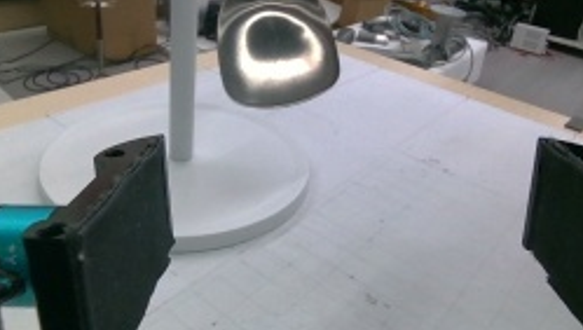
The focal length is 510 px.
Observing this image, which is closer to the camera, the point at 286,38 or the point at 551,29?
the point at 286,38

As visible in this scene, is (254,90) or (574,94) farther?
(574,94)

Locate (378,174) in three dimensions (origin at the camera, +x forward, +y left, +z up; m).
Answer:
(0.444, -0.076, -0.008)

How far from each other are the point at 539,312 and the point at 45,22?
2747mm

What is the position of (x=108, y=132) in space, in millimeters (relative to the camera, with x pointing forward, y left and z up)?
(438, 156, 28)

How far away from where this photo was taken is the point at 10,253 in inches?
2.90

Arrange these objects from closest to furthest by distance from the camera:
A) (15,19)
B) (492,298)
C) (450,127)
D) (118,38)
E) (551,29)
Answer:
(492,298) < (450,127) < (118,38) < (15,19) < (551,29)

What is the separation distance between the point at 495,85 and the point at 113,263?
2956 mm

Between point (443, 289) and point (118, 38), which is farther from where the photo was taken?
point (118, 38)

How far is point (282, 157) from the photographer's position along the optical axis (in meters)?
0.429

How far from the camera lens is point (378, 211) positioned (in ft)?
1.298

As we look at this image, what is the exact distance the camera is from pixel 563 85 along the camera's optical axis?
288.5cm

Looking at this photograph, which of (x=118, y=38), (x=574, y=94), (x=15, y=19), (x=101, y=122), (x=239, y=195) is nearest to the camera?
(x=239, y=195)

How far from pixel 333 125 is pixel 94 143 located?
228 millimetres

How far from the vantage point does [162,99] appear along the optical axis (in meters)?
0.521

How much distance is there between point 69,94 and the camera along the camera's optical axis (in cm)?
54.7

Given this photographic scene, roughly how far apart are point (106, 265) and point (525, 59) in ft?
11.731

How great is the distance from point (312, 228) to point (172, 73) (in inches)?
6.02

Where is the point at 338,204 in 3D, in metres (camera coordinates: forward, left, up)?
(0.399, -0.037, -0.031)

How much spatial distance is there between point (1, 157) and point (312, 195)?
250mm

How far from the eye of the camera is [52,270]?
0.217 ft

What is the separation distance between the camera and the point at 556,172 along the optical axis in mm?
94

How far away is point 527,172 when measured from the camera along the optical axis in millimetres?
475
